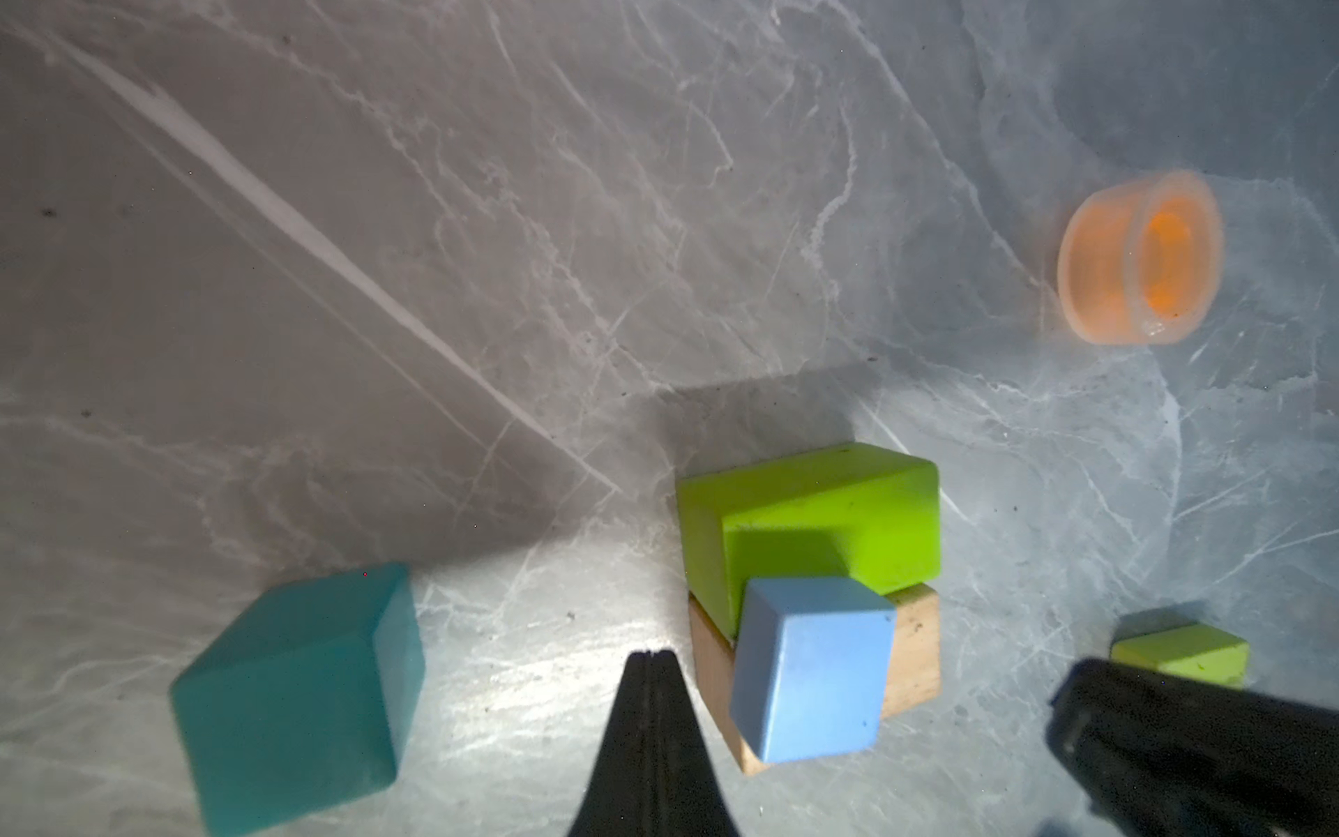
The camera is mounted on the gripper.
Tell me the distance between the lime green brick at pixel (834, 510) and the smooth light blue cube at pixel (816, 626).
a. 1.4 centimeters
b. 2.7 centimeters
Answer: b
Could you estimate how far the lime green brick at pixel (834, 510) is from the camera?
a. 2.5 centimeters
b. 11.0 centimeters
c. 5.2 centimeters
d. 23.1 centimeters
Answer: b
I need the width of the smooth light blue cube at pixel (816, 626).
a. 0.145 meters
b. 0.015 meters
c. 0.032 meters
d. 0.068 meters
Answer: c
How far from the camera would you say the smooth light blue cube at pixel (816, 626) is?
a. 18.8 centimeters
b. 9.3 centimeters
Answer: b
